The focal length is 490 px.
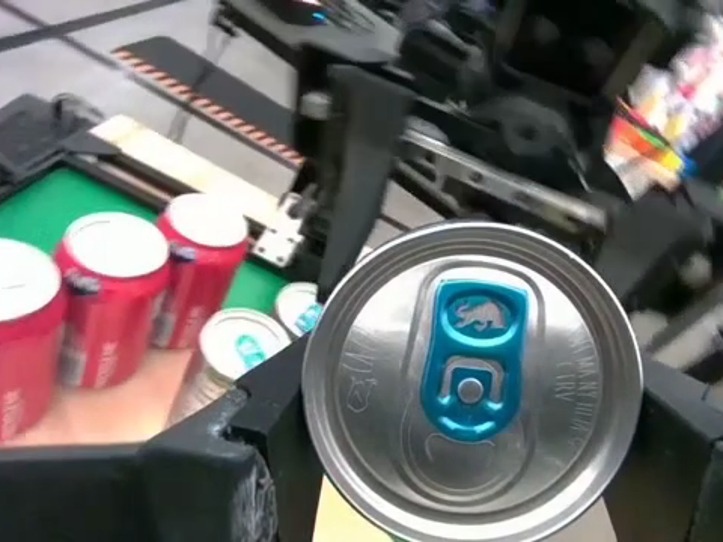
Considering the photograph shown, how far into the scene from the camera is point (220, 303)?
15.58 inches

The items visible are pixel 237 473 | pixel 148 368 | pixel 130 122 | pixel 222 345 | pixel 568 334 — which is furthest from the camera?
pixel 130 122

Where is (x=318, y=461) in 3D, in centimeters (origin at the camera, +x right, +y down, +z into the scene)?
(-0.7, 3.2, 8.2)

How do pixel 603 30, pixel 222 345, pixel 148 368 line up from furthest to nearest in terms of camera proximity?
pixel 148 368 > pixel 222 345 > pixel 603 30

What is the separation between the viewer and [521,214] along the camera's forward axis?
0.187 metres

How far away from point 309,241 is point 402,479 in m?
0.686

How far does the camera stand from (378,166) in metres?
0.168

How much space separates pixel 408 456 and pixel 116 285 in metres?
0.269

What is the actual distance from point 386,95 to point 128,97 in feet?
8.369

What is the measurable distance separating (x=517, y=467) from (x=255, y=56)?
361.2cm

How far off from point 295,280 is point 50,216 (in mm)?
319

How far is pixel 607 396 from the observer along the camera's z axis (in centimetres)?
7.4

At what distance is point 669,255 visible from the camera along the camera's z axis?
15.9cm

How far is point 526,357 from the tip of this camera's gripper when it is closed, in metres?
0.033

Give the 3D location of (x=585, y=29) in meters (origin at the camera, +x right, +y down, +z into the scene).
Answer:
(0.078, -0.084, 0.164)

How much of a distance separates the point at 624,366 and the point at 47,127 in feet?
4.417

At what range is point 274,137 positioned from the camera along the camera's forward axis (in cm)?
269.1

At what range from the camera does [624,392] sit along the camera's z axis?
0.239ft

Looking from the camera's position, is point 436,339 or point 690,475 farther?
point 436,339

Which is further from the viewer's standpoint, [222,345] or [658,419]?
[222,345]

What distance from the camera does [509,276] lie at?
0.079 meters

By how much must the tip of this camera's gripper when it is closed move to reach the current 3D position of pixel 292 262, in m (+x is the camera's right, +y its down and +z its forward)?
(-0.121, -0.032, 0.641)

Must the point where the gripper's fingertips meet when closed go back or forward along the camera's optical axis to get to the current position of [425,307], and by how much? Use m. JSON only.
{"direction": "back", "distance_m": 0.028}

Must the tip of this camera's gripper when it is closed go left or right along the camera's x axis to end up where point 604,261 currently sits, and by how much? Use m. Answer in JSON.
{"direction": "right", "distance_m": 0.063}

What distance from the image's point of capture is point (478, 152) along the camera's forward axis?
187 millimetres

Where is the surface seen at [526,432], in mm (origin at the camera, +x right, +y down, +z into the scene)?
(27, 26, 76)

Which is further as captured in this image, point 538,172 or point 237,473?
point 538,172
